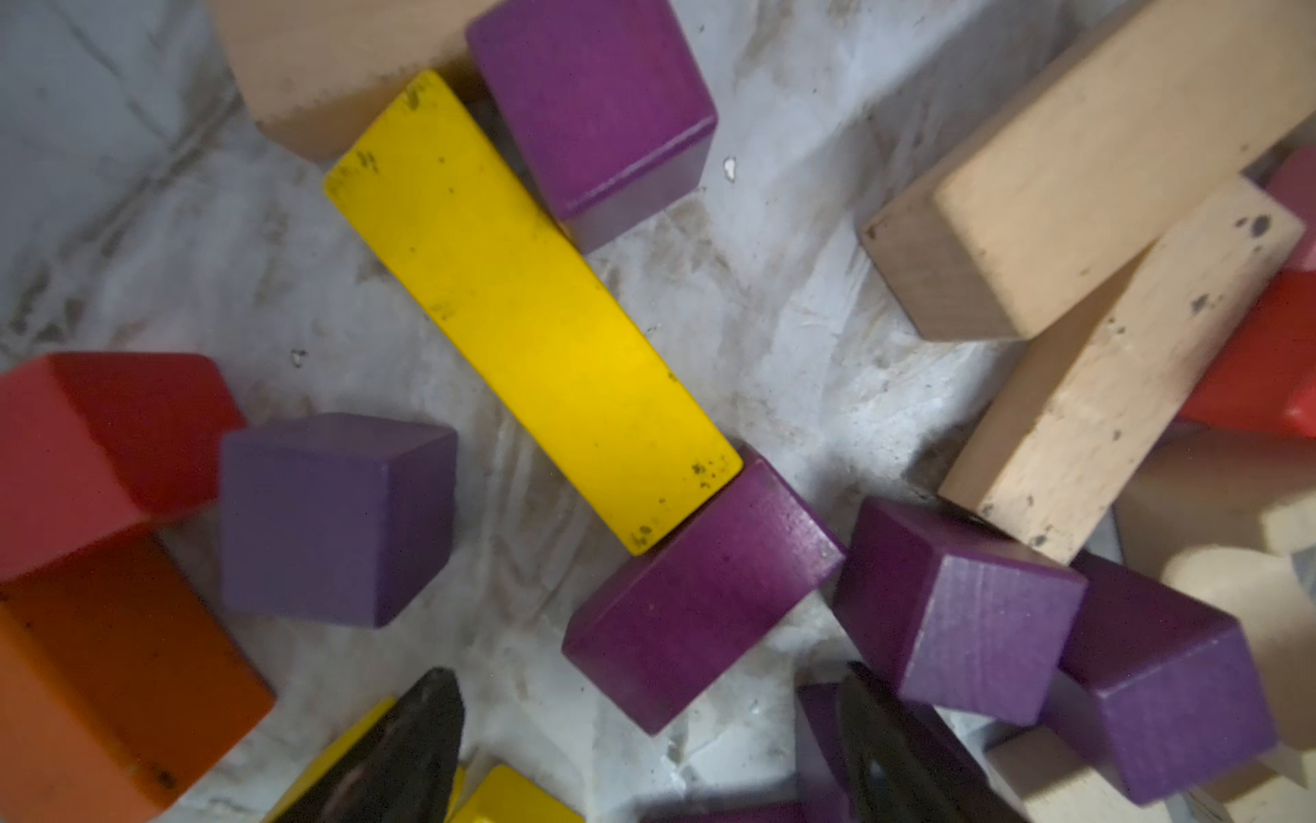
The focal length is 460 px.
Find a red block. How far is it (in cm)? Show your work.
Position in the image: (112, 424)
Edge pixels: (122, 353), (122, 535)
Apparent size = 535 − 353 = 182 px
Real size ≈ 3.0 cm
Distance = focal length × real size ÷ apparent size = 460 × 3.0 ÷ 182 = 7.6 cm
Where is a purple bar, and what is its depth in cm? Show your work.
Position in the image: (696, 598)
Edge pixels: (602, 691), (799, 497)
Apparent size = √((799 − 602)² + (691 − 497)²) = 276 px
Real size ≈ 5.5 cm
Distance = focal length × real size ÷ apparent size = 460 × 5.5 ÷ 276 = 9.2 cm
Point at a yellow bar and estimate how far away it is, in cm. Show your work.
Position in the image: (422, 184)
Edge pixels: (472, 364), (588, 267)
Apparent size = √((588 − 472)² + (364 − 267)²) = 151 px
Real size ≈ 2.7 cm
Distance = focal length × real size ÷ apparent size = 460 × 2.7 ÷ 151 = 8.2 cm
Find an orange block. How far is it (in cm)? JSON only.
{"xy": [134, 693], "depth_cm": 9.2}
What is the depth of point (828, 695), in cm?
11.1
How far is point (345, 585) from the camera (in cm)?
7.9
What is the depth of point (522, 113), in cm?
6.7
